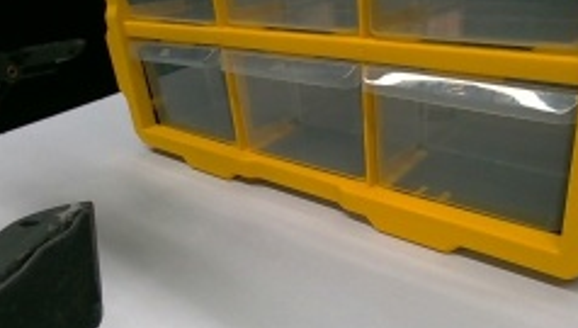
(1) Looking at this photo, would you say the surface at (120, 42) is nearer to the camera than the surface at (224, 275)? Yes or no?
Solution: no
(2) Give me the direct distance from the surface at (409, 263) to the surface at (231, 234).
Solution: Best guess: 12.1 centimetres.
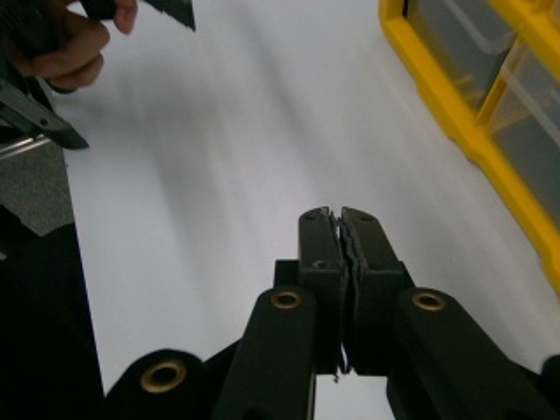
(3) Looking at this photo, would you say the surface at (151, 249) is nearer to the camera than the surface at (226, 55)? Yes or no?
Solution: yes
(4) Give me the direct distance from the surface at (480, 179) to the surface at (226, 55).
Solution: Best guess: 24.7 centimetres.
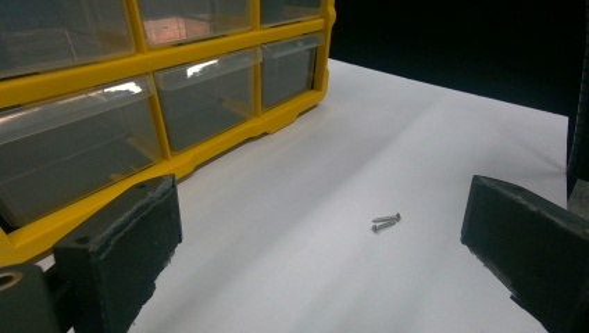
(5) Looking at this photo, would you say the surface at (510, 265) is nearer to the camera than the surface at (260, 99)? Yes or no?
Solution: yes
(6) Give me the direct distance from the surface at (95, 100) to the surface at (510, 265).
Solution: Best guess: 23.5 centimetres.
